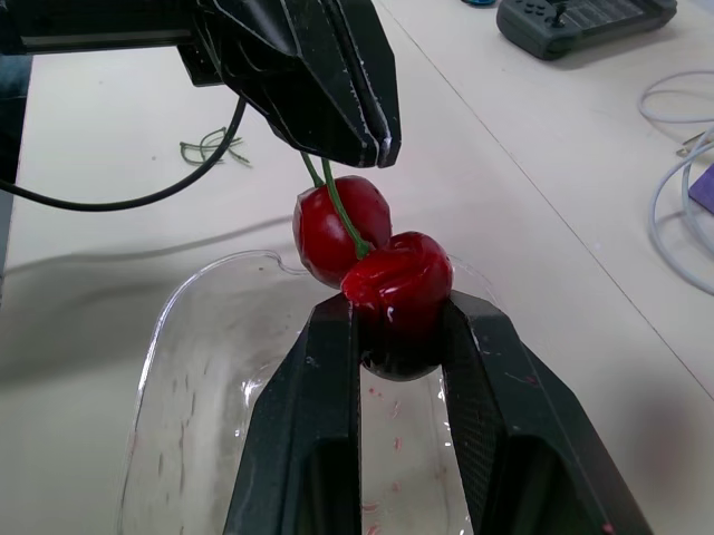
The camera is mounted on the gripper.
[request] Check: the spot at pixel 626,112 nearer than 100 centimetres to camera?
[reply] Yes.
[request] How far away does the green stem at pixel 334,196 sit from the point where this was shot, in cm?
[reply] 9.2 centimetres.
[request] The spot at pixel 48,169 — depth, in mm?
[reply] 345 millimetres.
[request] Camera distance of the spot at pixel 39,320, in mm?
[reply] 270 millimetres.
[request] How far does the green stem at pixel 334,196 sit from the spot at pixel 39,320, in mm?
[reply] 268 millimetres.
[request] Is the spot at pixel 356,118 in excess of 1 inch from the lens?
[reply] Yes.
